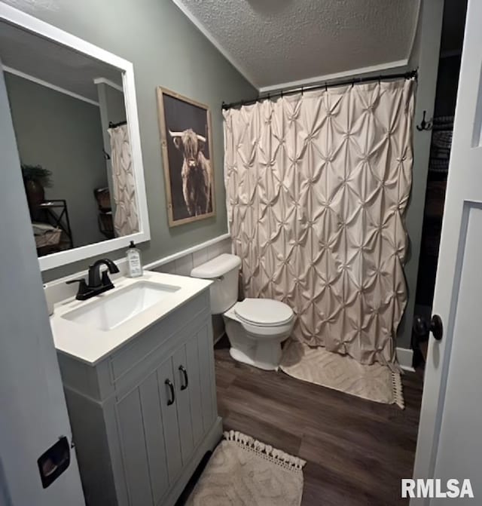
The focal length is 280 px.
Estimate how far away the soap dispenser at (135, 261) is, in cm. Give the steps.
Opposite edges: (131, 241), (136, 277)
True size ≈ 19.3 cm
Size in the image = √((136 - 131)² + (277 - 241)²) = 36 px
Distance from the camera = focal length · true size / size in the image = 280 · 19.3 / 36 = 150.1 cm
